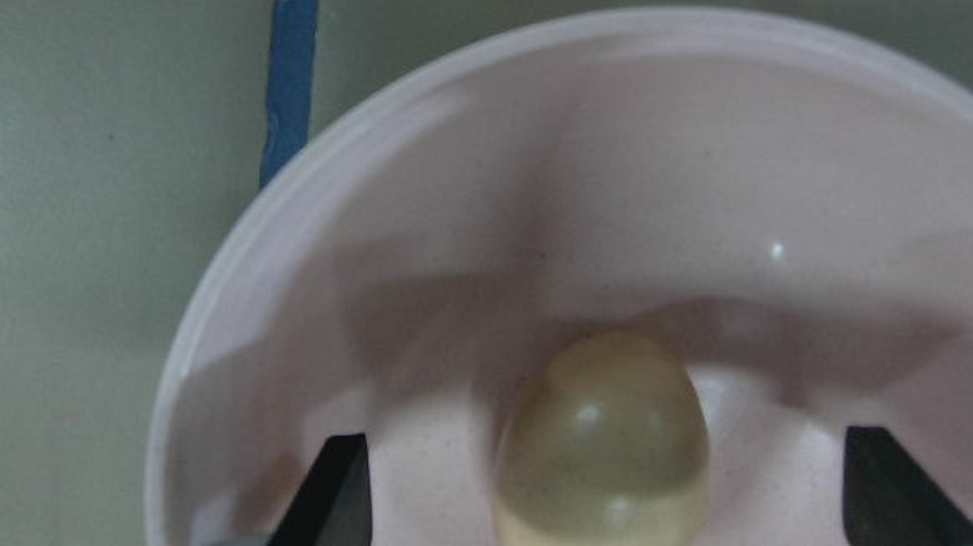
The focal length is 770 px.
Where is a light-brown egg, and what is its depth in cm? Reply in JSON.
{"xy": [603, 446], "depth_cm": 14.7}
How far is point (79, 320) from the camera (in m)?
0.18
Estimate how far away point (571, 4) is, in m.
0.17
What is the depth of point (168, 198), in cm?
17.6
